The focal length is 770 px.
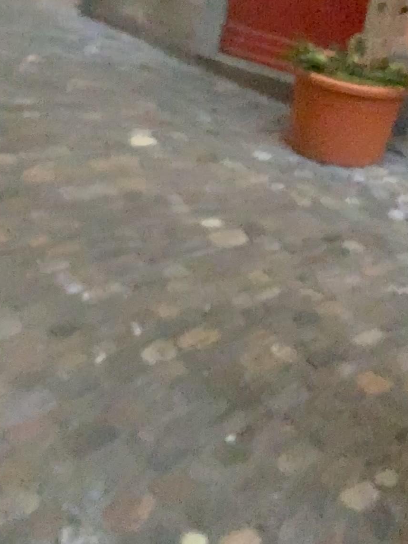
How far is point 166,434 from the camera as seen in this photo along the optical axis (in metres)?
1.69

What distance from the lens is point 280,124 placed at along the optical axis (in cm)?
375

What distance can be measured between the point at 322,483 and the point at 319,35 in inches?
117

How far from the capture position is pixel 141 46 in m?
4.72

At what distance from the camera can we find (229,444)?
5.57ft

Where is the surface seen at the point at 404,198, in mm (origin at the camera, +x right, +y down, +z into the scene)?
(830, -301, 3203)

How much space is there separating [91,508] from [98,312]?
0.70 m

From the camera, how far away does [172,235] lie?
257 centimetres

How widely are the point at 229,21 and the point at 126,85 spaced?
884mm

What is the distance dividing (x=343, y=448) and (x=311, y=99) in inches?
76.4

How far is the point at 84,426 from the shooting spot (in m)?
1.67

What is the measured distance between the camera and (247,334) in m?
2.10

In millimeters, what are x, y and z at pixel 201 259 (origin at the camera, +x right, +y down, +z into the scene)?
(-8, -39, 2444)

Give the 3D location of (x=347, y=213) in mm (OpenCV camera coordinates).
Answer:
(552, -225, 2969)

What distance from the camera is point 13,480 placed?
1503 mm

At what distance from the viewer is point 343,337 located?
2164mm
